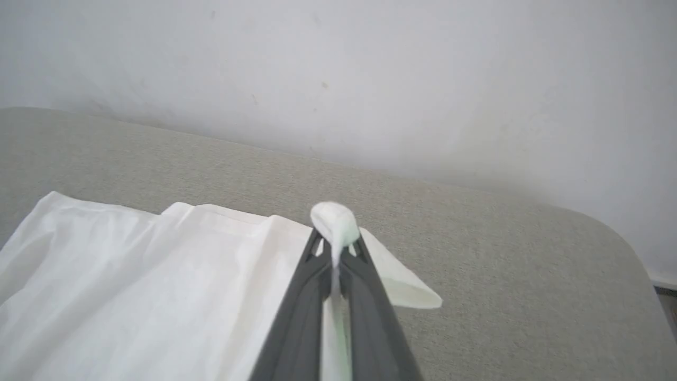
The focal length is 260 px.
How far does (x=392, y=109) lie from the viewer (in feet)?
1.26

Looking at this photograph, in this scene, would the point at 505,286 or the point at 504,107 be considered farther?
the point at 504,107

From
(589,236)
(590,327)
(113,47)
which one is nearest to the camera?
(590,327)

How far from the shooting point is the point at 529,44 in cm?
27.7

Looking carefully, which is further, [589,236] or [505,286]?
[589,236]

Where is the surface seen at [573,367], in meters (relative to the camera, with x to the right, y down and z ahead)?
(0.219, 0.164, 0.227)

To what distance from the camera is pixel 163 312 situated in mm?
232

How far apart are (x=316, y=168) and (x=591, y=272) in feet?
1.18

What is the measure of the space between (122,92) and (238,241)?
45.3 cm

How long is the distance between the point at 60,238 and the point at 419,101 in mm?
466

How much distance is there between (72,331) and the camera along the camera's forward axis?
0.22 m

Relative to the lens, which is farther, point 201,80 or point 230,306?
point 201,80

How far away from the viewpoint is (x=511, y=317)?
0.821 feet

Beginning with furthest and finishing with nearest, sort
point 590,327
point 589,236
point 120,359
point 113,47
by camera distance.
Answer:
point 113,47 > point 589,236 > point 590,327 > point 120,359

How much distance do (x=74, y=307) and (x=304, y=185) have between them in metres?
0.26

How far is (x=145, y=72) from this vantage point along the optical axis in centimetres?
44.2

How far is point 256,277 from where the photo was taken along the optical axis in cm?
24.2

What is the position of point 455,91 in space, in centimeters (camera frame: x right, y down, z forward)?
(15.7, -12.9, 34.1)

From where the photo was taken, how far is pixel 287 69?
0.37m

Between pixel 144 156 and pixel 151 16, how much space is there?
0.648ft

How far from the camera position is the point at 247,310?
0.750 feet

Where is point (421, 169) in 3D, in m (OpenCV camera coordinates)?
(0.154, -0.037, 0.470)

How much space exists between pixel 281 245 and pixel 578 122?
0.41 metres
